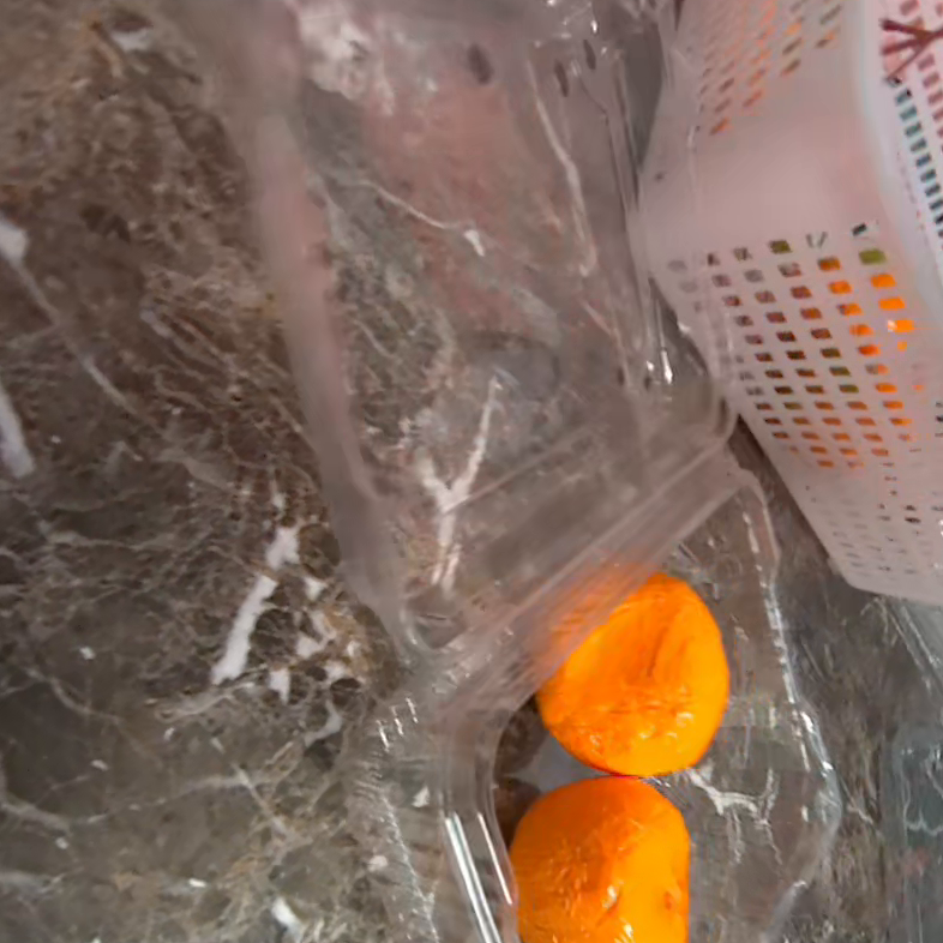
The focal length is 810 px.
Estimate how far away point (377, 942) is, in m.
0.202
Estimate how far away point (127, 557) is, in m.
0.163
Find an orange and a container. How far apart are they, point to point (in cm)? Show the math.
Orange: at (602, 833), depth: about 21.5 cm
Container: at (442, 28), depth: about 25.2 cm
Difference across the image: about 22.8 cm
Depth difference = 25.2 - 21.5 = 3.7 cm
Distance = sqrt(difference across the image^2 + depth difference^2) = sqrt(22.8^2 + 3.7^2) = 23.1 cm
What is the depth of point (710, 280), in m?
0.310
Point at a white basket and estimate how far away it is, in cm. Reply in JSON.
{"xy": [842, 248], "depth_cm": 26.6}
